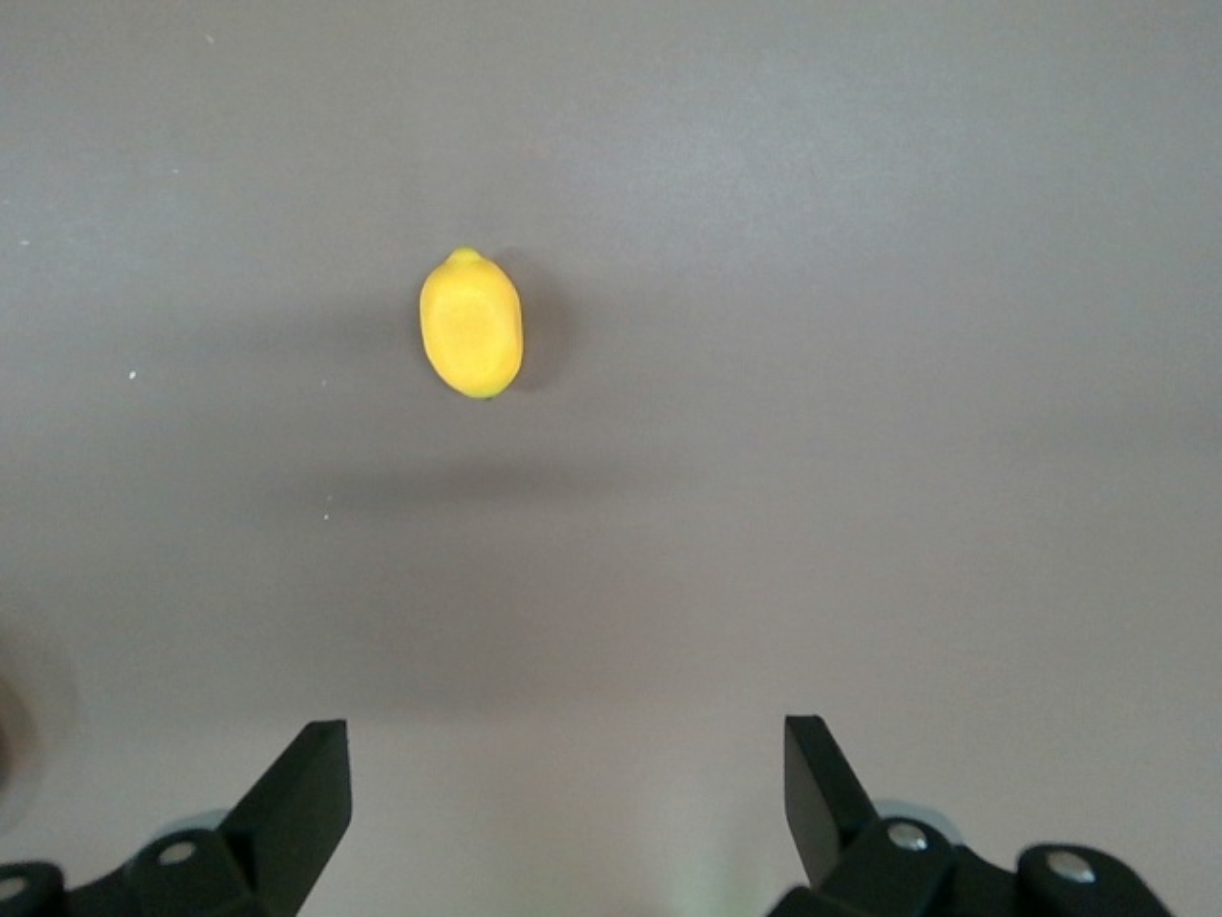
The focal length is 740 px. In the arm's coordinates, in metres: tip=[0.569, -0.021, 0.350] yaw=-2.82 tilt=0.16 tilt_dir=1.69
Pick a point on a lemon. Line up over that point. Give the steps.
Lemon: pixel (468, 297)
Where the gripper would land: (611, 407)
Error right in the image ≈ -0.080 m
Error up in the image ≈ 0.077 m
Image right, in the arm's axes = (cos(yaw), sin(yaw)) = (cos(-2.82), sin(-2.82)) = (-0.949, -0.316)
Image up, in the arm's axes = (-sin(yaw), cos(yaw)) = (0.316, -0.949)
Move = error right × image right + error up × image up = -0.080 × (-0.949, -0.316) + 0.077 × (0.316, -0.949) = (0.100, -0.048) m
New position = tip + move = (0.569, -0.021) + (0.100, -0.048) = (0.669, -0.069) m
Distance to move = √(0.100² + (-0.048)²) = 0.111 m
Already lined up (within 0.02 m)? 0.111 ≥ 0.02, so no
